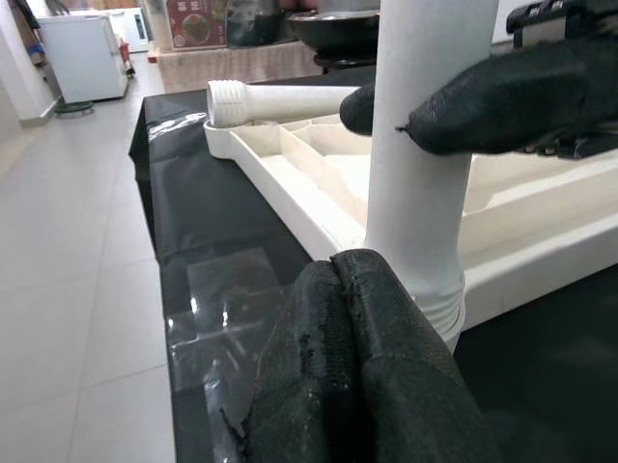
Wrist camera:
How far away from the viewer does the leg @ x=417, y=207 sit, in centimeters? 13.0 cm
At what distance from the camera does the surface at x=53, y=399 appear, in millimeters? 905 mm
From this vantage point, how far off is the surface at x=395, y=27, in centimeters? 11.3 cm
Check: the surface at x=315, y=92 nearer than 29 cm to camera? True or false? false
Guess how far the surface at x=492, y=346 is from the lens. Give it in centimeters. 20.0 cm
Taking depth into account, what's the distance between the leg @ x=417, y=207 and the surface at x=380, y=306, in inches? 2.7 in
